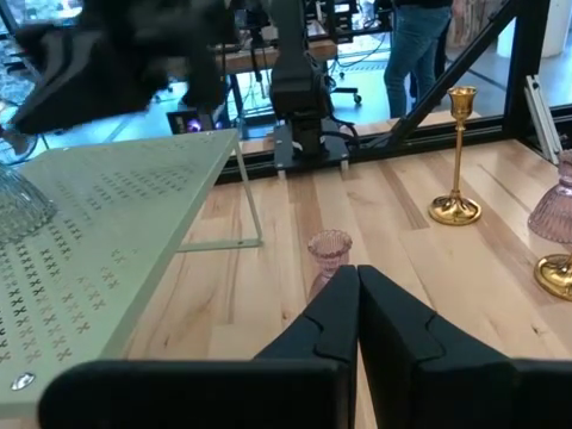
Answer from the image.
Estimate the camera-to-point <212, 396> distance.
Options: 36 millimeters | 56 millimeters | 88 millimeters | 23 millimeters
36 millimeters
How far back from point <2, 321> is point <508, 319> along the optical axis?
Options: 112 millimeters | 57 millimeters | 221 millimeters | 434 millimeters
112 millimeters
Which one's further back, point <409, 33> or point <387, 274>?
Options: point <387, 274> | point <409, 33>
point <409, 33>
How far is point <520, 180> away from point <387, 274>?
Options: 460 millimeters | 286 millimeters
286 millimeters
